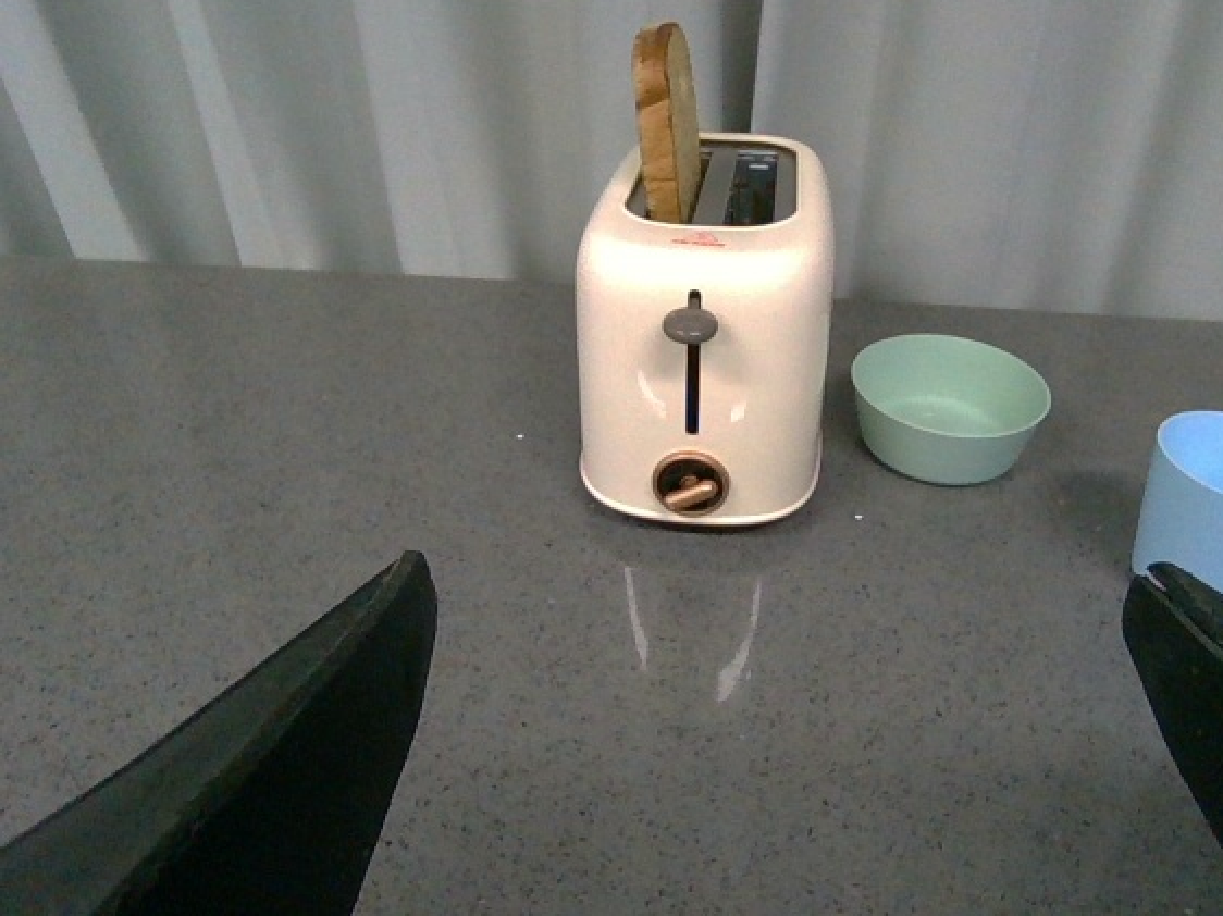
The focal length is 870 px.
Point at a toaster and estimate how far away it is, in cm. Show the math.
Location: (703, 316)
Endpoints: (577, 329), (828, 329)
Apparent span = 828 − 577 = 251 px
Actual span ≈ 12.1 cm
Depth = focal length × actual span / apparent span = 870 × 12.1 / 251 = 41.9 cm
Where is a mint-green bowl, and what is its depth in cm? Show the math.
Location: (949, 405)
Endpoints: (858, 410), (1047, 410)
Apparent span = 1047 − 858 = 189 px
Actual span ≈ 11.4 cm
Depth = focal length × actual span / apparent span = 870 × 11.4 / 189 = 52.5 cm
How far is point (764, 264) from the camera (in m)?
0.392
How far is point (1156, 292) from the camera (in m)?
0.716
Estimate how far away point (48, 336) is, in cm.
66.2
